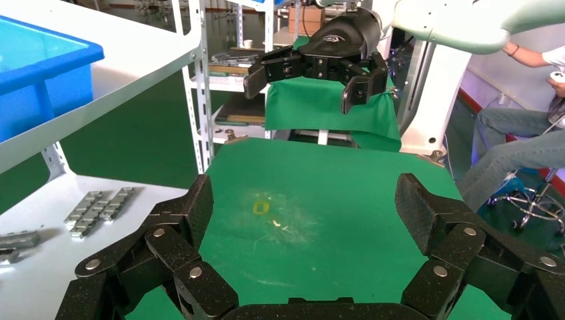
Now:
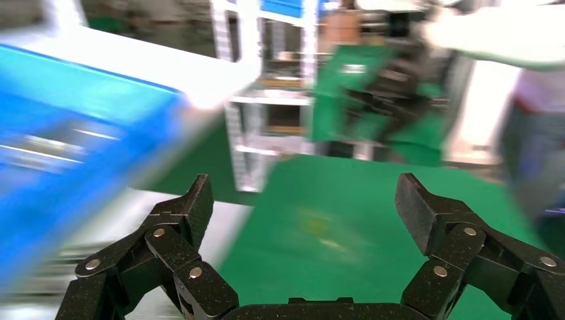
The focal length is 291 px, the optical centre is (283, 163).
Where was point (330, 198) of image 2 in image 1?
[281, 180]
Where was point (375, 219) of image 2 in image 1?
[325, 199]
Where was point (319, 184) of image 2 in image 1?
[271, 166]
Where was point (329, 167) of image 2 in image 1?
[282, 150]
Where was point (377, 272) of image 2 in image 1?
[324, 250]
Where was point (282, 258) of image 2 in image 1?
[227, 239]
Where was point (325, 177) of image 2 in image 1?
[278, 159]
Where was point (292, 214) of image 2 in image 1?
[241, 196]
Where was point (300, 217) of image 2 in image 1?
[249, 198]
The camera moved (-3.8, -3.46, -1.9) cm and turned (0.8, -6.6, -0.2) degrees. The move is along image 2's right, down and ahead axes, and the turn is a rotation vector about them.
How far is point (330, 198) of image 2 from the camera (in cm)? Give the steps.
In image 1: (281, 180)
Lens distortion: small
With the camera's turn undone = (281, 180) rotated by (-0.8, 6.6, 0.2) degrees = (315, 184)
Disparity in x = 315 − 330 = -15 px
Pixels from centre = 315 − 283 = 32 px
Depth = (focal length × move right − pixels from centre × move ahead) / disparity = (291 × (-3.8) − 32 × (-1.9)) / (-15) = (-1105.8 − (-60.8)) / (-15) = -1045 / (-15) = 69.7 cm
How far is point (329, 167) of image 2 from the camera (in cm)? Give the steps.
In image 1: (282, 150)
Lens distortion: small
With the camera's turn undone = (282, 150) rotated by (-0.8, 6.6, 0.2) degrees = (316, 154)
Disparity in x = 316 − 329 = -13 px
Pixels from centre = 316 − 283 = 33 px
Depth = (focal length × move right − pixels from centre × move ahead) / disparity = (291 × (-3.8) − 33 × (-1.9)) / (-13) = (-1105.8 − (-62.7)) / (-13) = -1043.1 / (-13) = 80.2 cm
